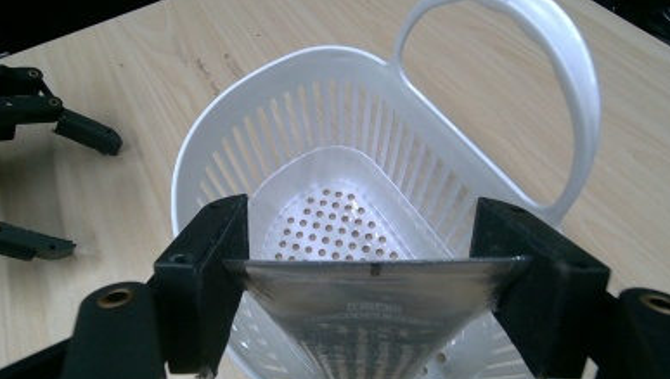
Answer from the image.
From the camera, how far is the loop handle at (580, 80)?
0.096 meters
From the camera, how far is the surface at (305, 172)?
0.241 meters
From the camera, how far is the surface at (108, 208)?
0.256 meters
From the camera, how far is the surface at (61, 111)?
0.247 meters
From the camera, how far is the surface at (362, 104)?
0.196 meters
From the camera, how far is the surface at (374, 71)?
0.174 meters
